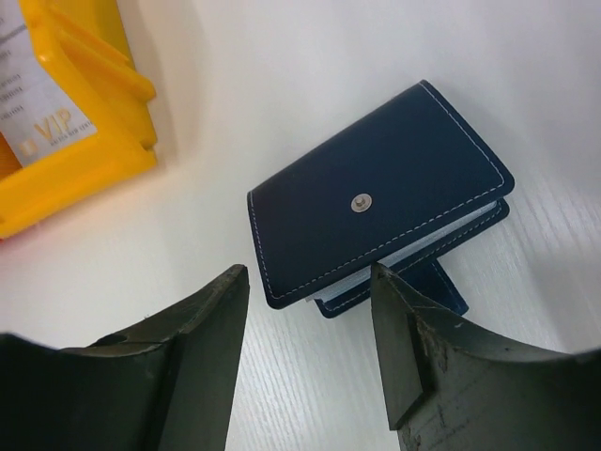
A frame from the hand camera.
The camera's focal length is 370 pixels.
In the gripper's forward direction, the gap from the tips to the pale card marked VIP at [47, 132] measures 10.5cm.
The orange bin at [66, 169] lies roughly 14.6cm from the fingertips.
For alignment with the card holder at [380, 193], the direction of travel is right.
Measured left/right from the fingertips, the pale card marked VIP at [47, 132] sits 16.1cm to the left.
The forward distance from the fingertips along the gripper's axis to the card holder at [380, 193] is 2.6cm.
